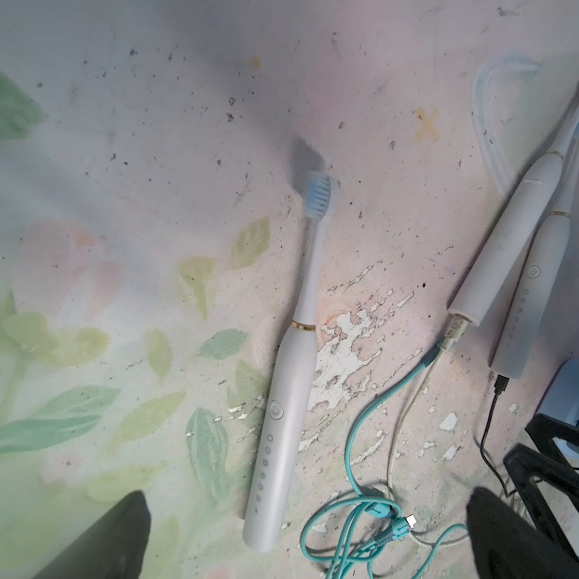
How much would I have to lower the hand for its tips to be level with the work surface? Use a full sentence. The fingertips are 10.1 cm off the work surface.
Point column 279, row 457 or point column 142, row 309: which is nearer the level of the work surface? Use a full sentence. The one that's lower is point column 142, row 309.
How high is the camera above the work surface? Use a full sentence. The lens's height over the work surface is 16.9 cm.
